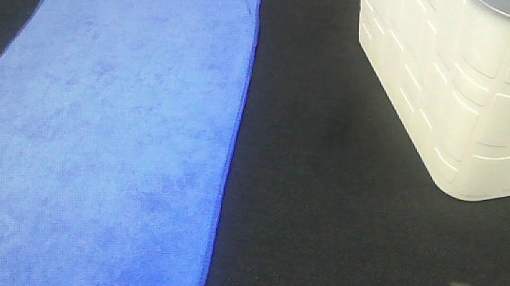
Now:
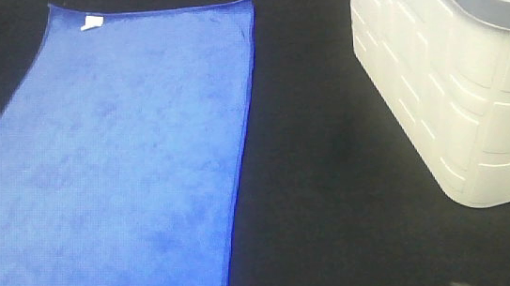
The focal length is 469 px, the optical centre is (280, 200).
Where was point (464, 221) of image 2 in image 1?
[451, 212]
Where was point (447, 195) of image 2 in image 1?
[437, 185]
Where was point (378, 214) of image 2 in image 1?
[369, 197]
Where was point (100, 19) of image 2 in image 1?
out of view
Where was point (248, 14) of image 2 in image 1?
out of view
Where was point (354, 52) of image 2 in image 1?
[359, 39]
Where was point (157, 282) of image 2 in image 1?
[142, 241]
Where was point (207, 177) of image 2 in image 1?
[201, 145]
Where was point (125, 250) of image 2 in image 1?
[112, 207]
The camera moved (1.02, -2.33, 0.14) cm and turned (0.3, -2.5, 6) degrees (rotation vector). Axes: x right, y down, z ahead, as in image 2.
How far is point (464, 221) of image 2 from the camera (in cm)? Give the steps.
Same point in image 1: (451, 212)
Lens distortion: small
Without the rotation = (451, 212) rotated by (-0.3, 2.5, -6) degrees = (475, 195)
Disparity in y = 195 - 221 = -26 px
Pixels from centre = 195 - 200 = -5 px
Depth = (focal length × move down - pixels from centre × move ahead) / disparity = (469 × (-2.33) - (-5) × 0.14) / (-26) = (-1092.77 - (-0.7)) / (-26) = -1092.07 / (-26) = 42.0 cm
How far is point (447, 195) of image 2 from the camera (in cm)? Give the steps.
Same point in image 1: (437, 185)
Lens distortion: small
Without the rotation = (437, 185) rotated by (-0.3, 2.5, -6) degrees = (458, 170)
Disparity in y = 170 - 195 = -25 px
Pixels from centre = 170 - 200 = -30 px
Depth = (focal length × move down - pixels from centre × move ahead) / disparity = (469 × (-2.33) - (-30) × 0.14) / (-25) = (-1092.77 - (-4.2)) / (-25) = -1088.57 / (-25) = 43.5 cm
